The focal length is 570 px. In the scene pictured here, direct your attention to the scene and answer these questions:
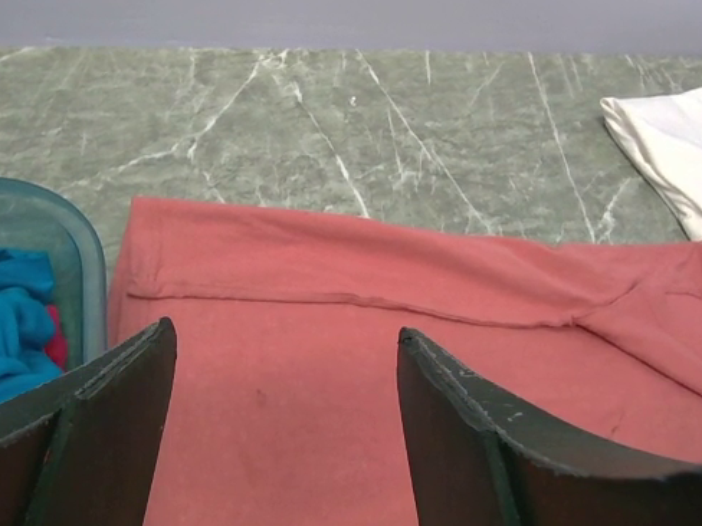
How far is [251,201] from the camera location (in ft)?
1.633

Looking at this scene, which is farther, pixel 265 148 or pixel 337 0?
pixel 337 0

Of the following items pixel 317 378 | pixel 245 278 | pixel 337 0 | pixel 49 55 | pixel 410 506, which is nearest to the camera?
pixel 410 506

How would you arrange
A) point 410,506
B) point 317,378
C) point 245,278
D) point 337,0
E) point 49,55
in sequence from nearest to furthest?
point 410,506
point 317,378
point 245,278
point 49,55
point 337,0

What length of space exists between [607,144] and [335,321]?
42.8cm

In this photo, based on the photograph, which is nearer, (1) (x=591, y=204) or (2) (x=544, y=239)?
(2) (x=544, y=239)

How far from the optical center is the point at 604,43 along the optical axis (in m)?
0.788

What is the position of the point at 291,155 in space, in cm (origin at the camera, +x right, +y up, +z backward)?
(-5.8, 10.3, -54.0)

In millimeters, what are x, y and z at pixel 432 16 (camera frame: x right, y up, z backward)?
(94, 287, -665)

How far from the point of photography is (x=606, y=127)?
697mm

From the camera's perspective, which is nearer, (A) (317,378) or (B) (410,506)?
(B) (410,506)

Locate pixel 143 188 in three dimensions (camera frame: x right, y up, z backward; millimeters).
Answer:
(-180, 64, -475)

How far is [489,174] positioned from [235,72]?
28.7 cm

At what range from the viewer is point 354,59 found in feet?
2.136

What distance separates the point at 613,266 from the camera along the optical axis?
551 mm

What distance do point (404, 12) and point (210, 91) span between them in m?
0.246

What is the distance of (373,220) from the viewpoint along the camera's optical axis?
0.494 meters

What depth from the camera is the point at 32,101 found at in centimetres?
49.8

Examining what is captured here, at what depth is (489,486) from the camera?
7.5cm

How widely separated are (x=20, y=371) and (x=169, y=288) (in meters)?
0.148

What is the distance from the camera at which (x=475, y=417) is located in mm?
87

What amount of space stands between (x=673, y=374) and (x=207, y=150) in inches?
17.99
